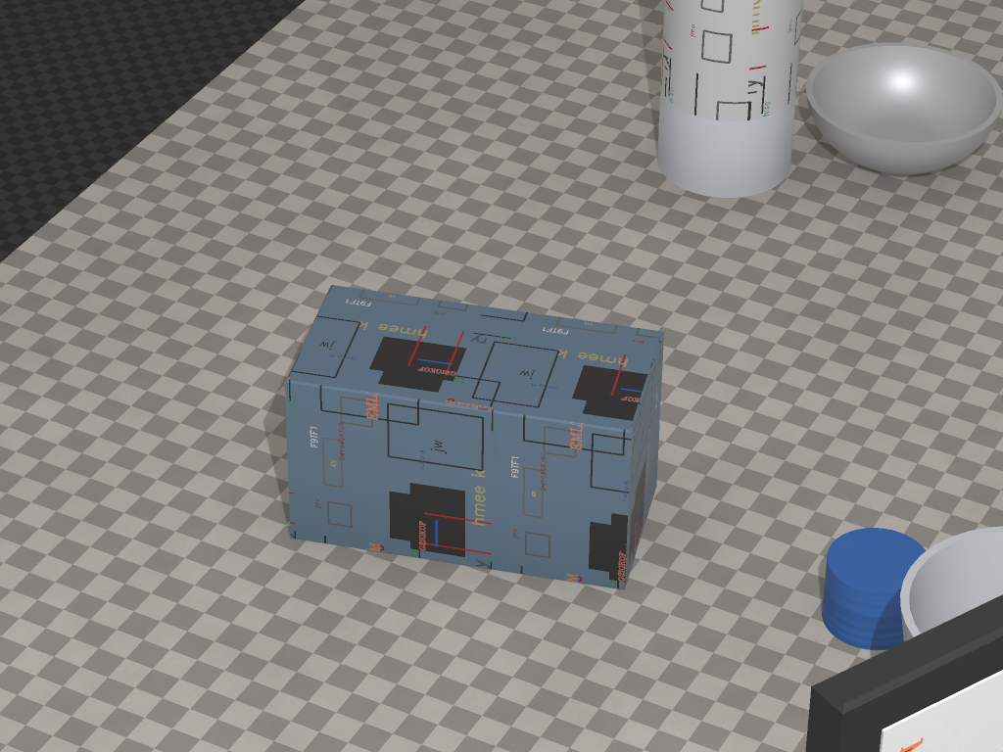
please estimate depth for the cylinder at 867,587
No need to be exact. I'd say 1.2 m.
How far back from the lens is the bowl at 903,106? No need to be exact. 1.5 m.
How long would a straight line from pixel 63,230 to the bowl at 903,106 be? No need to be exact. Around 0.4 m.
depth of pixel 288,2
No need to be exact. I'd estimate 2.8 m.
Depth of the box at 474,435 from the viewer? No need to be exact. Approximately 1.2 m.
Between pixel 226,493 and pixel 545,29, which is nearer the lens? Should be pixel 226,493.
